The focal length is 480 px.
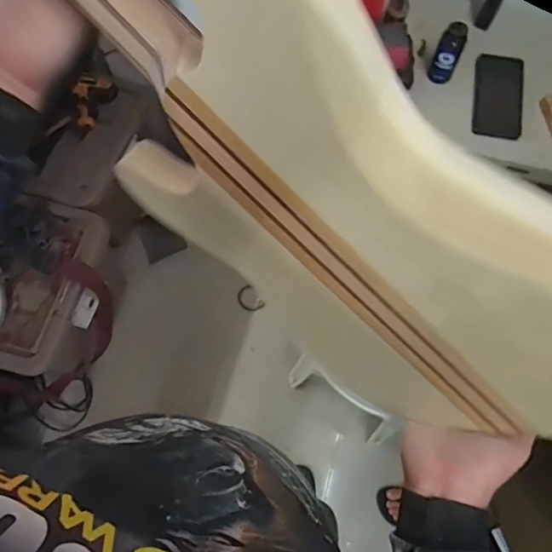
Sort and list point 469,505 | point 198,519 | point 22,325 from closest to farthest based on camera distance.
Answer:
1. point 198,519
2. point 469,505
3. point 22,325

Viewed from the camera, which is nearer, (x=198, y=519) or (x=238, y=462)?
(x=198, y=519)

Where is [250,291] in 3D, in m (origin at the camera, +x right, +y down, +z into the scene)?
(-0.085, 0.051, 1.559)

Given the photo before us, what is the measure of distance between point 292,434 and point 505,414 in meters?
1.073

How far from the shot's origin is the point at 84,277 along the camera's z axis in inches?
47.56

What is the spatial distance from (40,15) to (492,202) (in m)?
0.312

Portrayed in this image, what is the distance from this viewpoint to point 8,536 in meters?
0.202

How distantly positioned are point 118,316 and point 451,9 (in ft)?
4.208

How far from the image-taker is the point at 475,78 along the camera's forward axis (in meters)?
0.802

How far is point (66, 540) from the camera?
0.218m

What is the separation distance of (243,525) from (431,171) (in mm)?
233

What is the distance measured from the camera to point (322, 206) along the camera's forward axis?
0.320m

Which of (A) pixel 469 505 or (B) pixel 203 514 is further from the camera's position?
(A) pixel 469 505

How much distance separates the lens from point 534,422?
0.384 m

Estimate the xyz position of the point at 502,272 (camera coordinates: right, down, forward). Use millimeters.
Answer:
(125, -2, 264)

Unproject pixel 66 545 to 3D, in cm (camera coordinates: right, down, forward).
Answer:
(-9.5, 12.2, 21.6)

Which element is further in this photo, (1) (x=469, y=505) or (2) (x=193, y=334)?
(2) (x=193, y=334)

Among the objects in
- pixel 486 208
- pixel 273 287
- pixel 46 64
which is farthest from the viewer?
pixel 273 287

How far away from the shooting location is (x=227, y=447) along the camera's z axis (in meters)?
0.372

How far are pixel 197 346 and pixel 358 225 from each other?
1321 mm

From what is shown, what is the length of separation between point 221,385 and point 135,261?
1.671ft

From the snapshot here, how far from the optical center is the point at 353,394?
1406 millimetres

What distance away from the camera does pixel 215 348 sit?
5.099 feet
